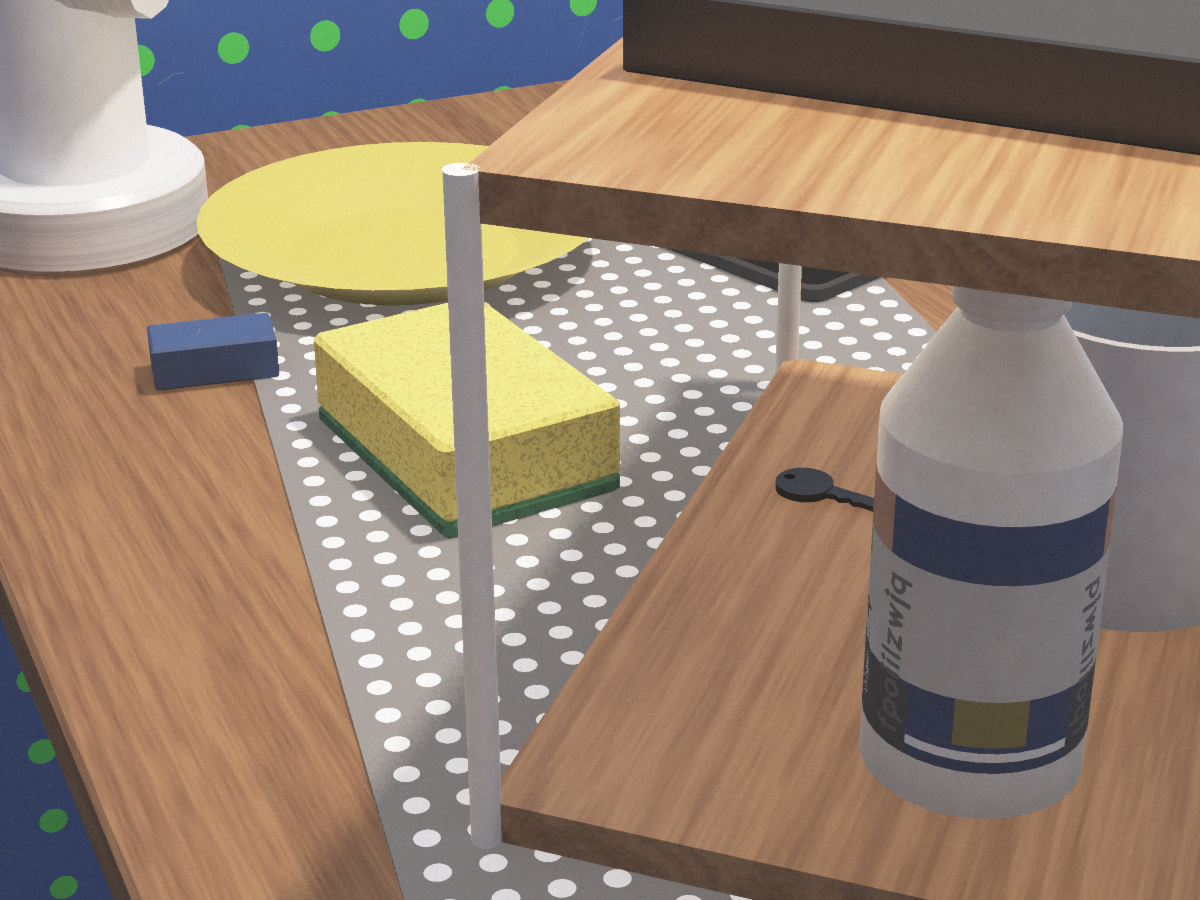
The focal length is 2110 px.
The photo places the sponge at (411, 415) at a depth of seventy-four centimetres.
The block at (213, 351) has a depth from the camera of eighty-four centimetres.
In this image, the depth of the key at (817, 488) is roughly seventy-three centimetres.
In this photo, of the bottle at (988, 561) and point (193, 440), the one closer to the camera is the bottle at (988, 561).
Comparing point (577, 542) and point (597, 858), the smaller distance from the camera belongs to point (597, 858).
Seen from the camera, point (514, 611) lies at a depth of sixty-nine centimetres.
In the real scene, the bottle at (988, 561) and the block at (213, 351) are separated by forty centimetres, point to point.
